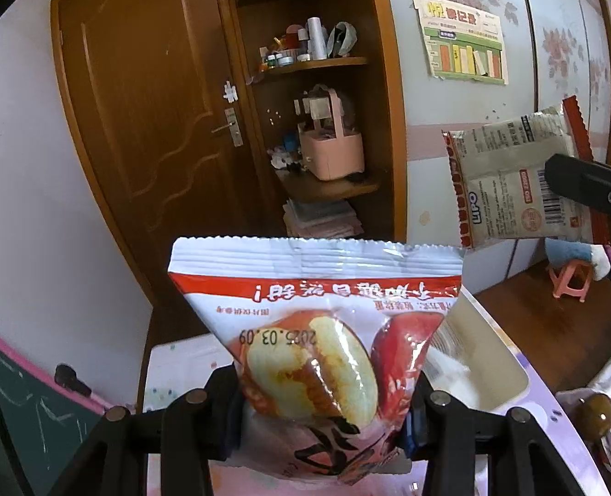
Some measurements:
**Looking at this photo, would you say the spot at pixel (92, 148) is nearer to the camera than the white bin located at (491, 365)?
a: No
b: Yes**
a: No

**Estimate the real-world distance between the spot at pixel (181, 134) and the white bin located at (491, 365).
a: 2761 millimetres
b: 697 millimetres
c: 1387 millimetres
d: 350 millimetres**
c: 1387 millimetres

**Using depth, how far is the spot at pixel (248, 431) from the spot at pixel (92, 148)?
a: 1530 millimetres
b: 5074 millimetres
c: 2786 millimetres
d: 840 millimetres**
a: 1530 millimetres

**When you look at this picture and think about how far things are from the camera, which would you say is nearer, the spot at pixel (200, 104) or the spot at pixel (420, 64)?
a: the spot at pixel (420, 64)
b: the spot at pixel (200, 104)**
a: the spot at pixel (420, 64)

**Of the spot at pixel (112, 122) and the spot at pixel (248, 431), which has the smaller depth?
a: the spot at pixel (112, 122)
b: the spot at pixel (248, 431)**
b: the spot at pixel (248, 431)

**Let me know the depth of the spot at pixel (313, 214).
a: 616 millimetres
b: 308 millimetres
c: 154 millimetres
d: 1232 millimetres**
d: 1232 millimetres

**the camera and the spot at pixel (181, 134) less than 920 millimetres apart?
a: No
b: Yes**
a: No

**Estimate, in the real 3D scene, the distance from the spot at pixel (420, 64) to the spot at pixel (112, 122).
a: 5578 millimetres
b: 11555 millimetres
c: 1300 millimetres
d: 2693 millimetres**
c: 1300 millimetres

